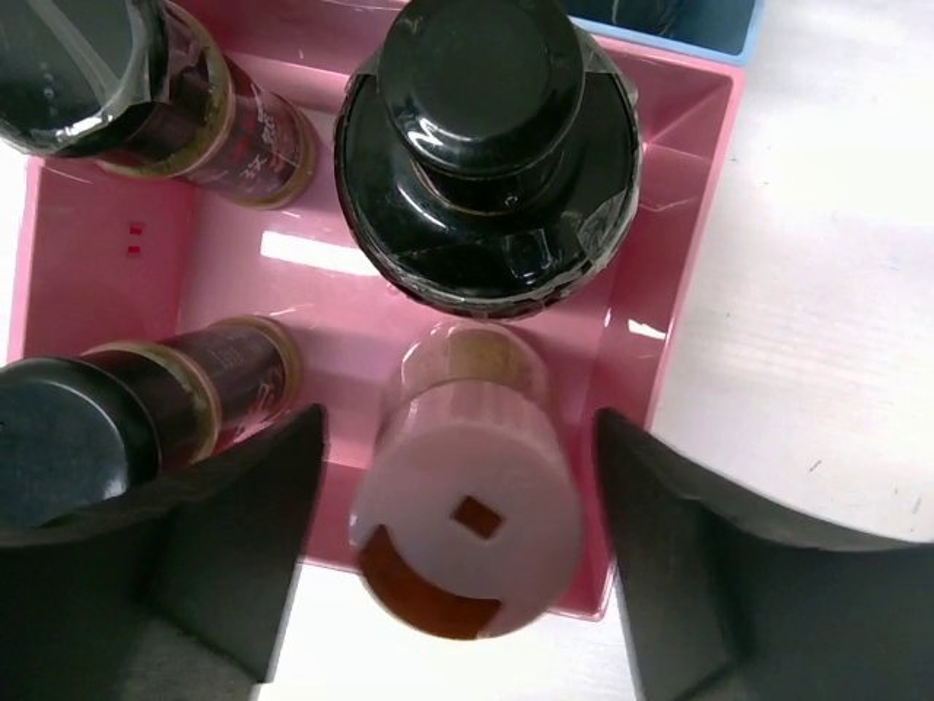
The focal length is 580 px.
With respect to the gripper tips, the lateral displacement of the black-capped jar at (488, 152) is 7 millimeters right.
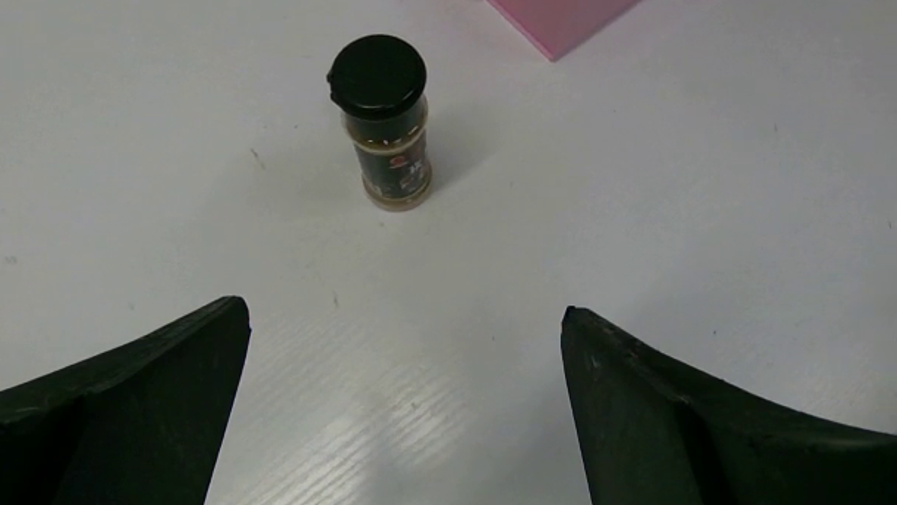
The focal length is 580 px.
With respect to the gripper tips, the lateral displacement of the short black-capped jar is 15 millimeters left.
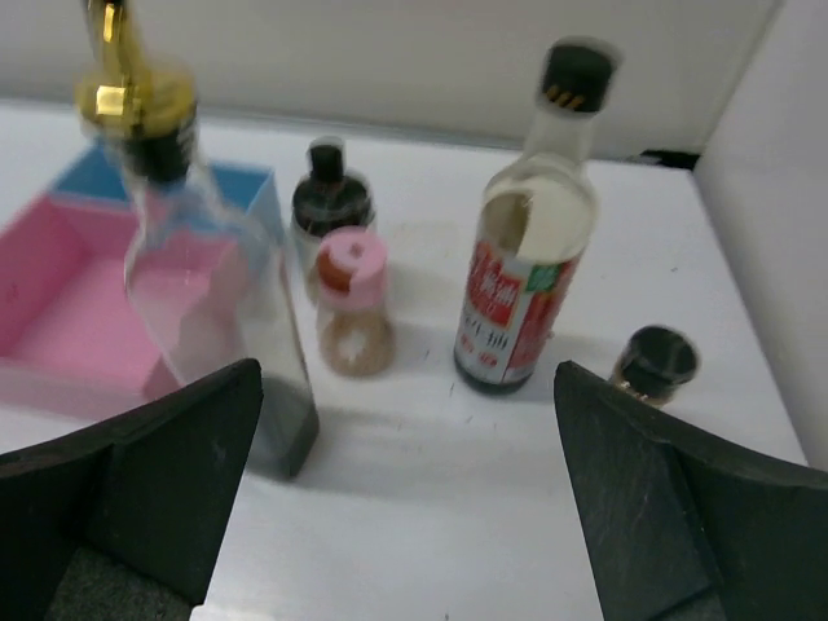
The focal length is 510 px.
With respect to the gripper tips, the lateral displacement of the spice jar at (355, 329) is 44 millimeters left.
